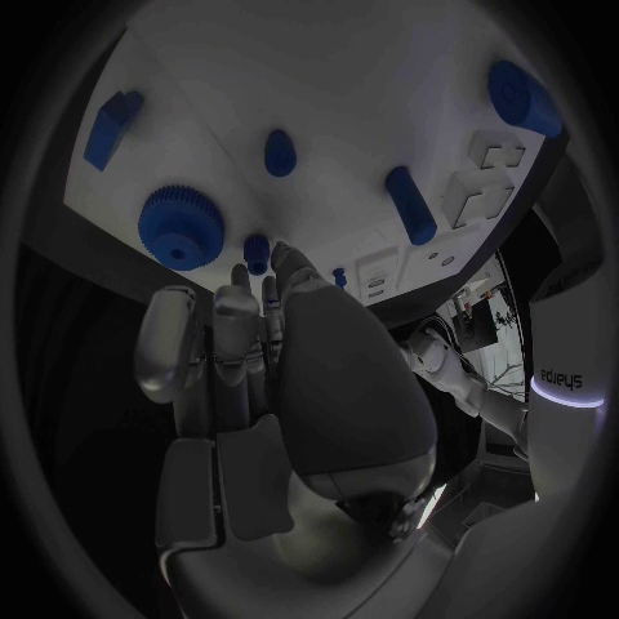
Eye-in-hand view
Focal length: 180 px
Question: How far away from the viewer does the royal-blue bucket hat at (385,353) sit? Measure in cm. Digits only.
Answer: not visible

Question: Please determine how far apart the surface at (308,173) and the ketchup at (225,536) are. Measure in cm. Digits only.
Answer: not in the image

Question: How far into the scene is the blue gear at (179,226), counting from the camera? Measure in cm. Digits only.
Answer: 8.3

